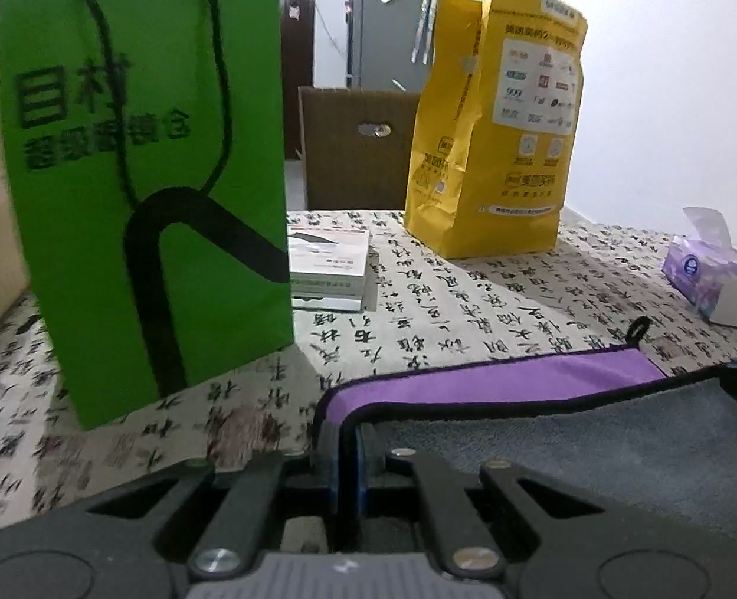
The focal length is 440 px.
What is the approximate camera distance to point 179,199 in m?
0.229

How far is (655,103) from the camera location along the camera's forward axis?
2.972ft

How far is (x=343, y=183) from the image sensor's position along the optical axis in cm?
116.8

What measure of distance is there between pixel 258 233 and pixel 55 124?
0.478ft

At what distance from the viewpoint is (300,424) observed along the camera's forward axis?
257 mm

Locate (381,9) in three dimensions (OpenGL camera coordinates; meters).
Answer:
(0.112, 1.980, -2.530)

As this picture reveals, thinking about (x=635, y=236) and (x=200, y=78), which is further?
(x=635, y=236)

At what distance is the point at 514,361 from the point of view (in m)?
0.319

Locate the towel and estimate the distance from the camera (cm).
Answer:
(497, 379), 29.8 cm

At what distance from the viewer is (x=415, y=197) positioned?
53.5 centimetres

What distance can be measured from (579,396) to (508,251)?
0.268 metres

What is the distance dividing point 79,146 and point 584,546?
0.813ft

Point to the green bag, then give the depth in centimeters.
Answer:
[144,178], 20.9 centimeters

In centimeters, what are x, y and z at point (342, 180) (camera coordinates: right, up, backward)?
(-6.8, 32.2, -116.4)

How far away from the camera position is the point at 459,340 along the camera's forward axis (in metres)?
0.348

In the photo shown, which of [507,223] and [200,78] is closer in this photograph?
[200,78]

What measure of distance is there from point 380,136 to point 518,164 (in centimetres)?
76.3

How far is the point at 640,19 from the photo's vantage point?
0.868m

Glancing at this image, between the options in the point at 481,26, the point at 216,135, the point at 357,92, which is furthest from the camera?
the point at 357,92
